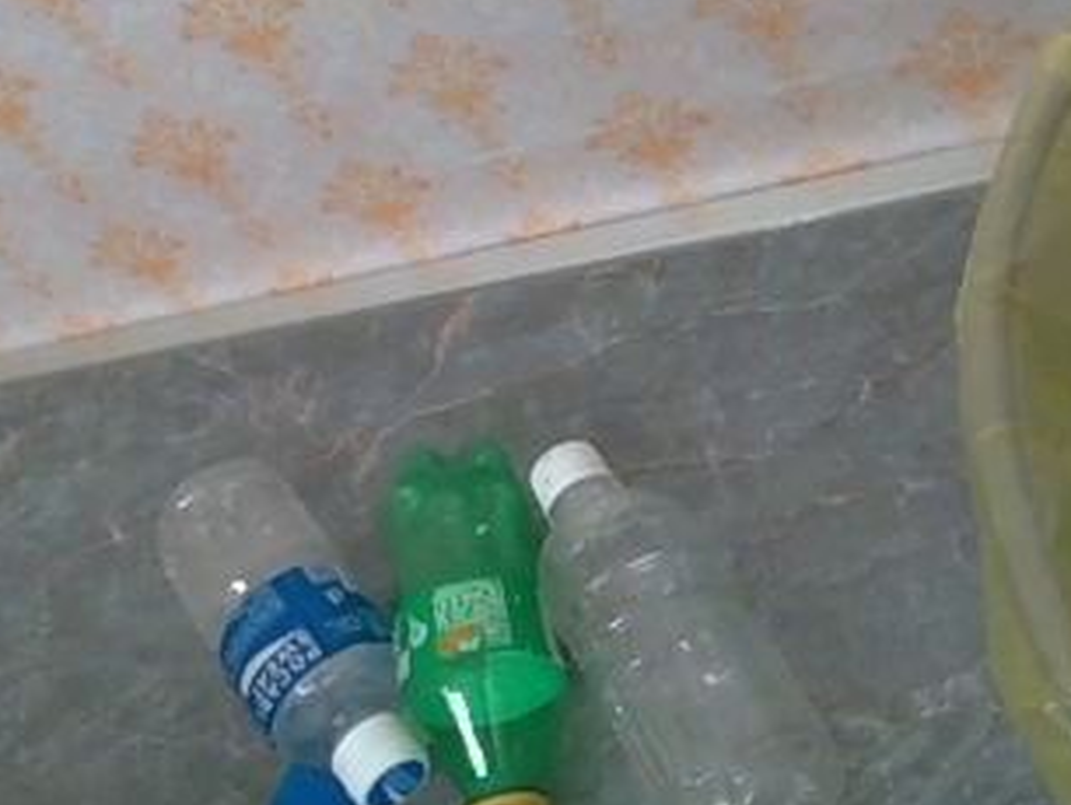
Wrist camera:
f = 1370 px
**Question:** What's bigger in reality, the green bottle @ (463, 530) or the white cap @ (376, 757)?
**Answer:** green bottle

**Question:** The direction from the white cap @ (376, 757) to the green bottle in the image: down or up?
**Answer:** up

